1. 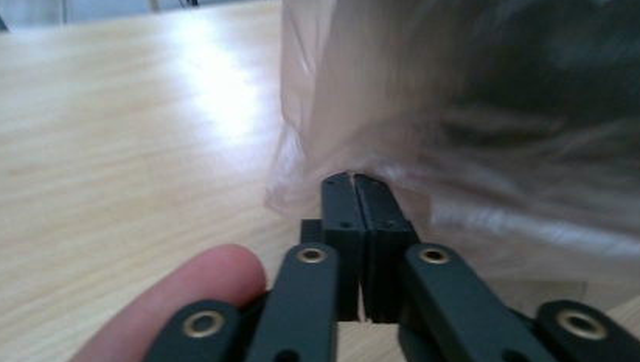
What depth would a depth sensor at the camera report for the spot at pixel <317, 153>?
5.5 inches.

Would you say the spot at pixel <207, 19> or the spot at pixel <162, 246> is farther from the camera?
The spot at pixel <207, 19>.

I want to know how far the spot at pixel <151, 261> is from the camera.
7.0 inches.

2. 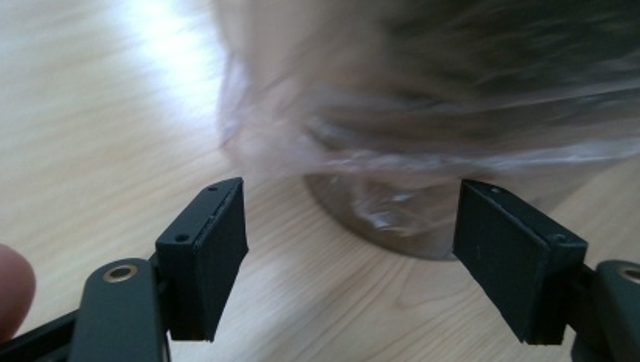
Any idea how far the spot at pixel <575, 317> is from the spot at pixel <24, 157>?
9.9 inches.

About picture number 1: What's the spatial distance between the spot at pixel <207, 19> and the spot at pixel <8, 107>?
8.8 inches.

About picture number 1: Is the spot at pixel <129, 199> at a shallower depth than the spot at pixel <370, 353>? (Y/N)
N.

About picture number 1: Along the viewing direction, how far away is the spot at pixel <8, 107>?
10.4 inches.

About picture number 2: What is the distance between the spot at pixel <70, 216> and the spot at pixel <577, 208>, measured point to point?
10.3 inches.

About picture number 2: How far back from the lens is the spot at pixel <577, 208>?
7.0 inches.

